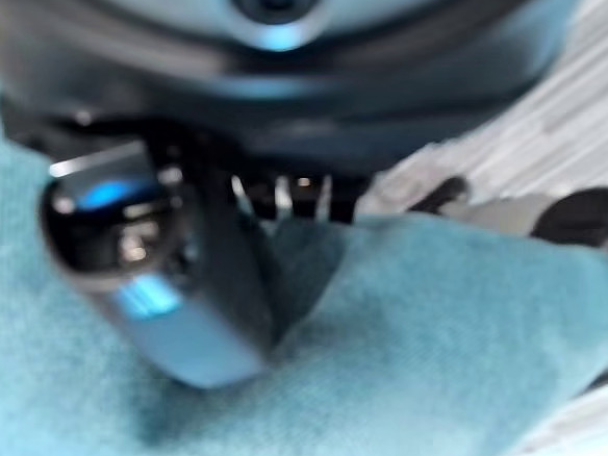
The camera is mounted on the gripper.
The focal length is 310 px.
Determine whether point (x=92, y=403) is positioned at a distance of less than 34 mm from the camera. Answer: No.
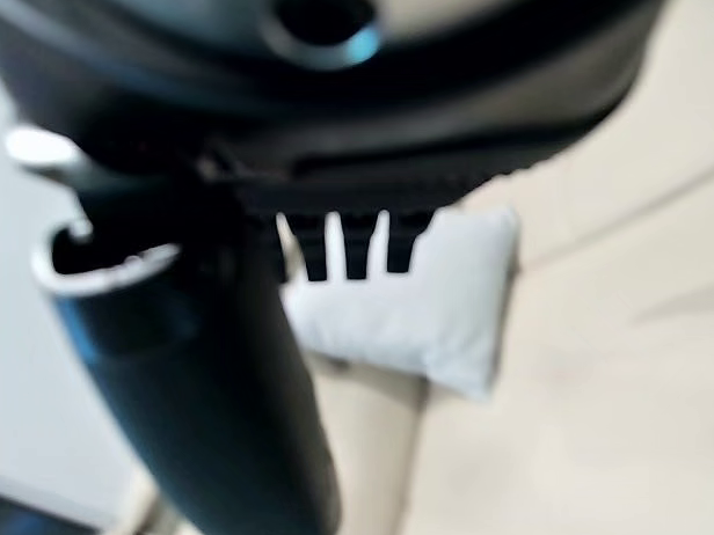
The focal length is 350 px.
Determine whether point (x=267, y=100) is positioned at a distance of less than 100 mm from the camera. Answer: Yes.
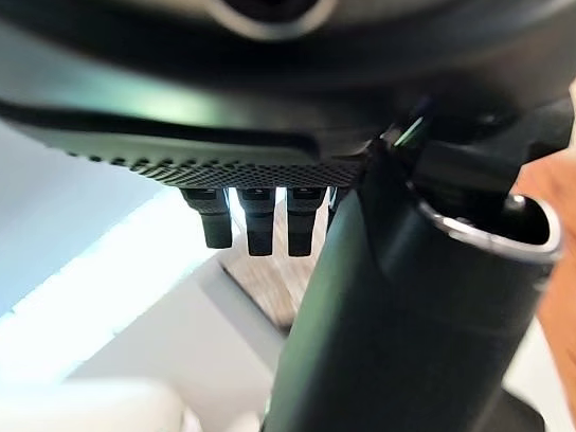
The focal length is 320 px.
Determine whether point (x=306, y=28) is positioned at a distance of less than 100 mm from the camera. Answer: Yes.
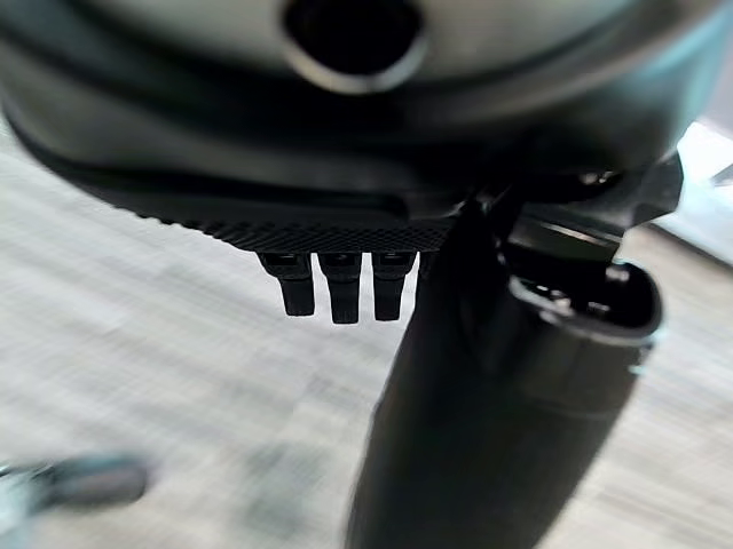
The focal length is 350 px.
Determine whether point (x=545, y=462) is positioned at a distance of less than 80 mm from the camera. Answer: Yes.
